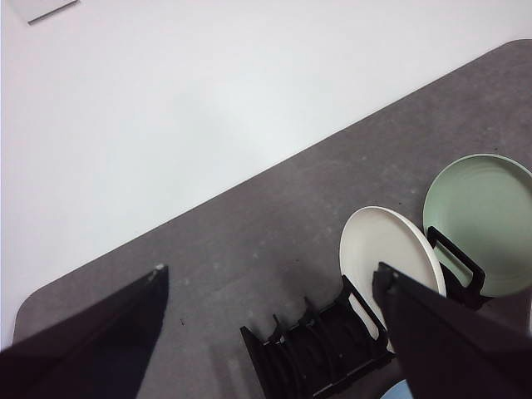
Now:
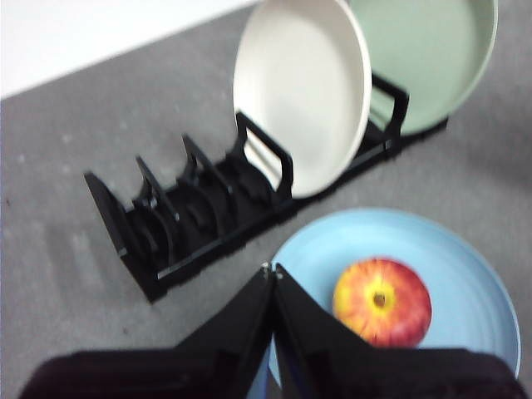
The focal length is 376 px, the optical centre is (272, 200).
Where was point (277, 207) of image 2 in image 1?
[375, 355]
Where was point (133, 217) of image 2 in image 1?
[268, 348]
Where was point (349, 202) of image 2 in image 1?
hidden
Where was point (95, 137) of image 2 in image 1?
[235, 266]
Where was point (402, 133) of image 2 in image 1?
[482, 294]
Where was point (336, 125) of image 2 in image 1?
hidden
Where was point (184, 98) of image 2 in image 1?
[299, 231]
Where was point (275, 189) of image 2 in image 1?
[373, 338]
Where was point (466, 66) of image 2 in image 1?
out of view
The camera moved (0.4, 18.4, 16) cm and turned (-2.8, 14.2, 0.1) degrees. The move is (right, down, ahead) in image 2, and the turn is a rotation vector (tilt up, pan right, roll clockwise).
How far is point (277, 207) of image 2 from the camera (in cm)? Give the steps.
In image 1: (375, 355)
Lens distortion: small
Without the rotation = (375, 355) rotated by (2.8, -14.2, -0.1) degrees = (279, 329)
Parallax in y = 329 - 207 = 122 px
Pixels from centre = 329 - 200 = 129 px
Depth = (focal length * move down - pixels from centre * move ahead) / parallax = (376 * 18.4 - 129 * 16) / 122 = (6918.4 - 2064) / 122 = 4854.4 / 122 = 39.8 cm
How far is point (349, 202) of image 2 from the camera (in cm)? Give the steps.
In image 1: hidden, so can't triangulate
Depth: about 41.7 cm
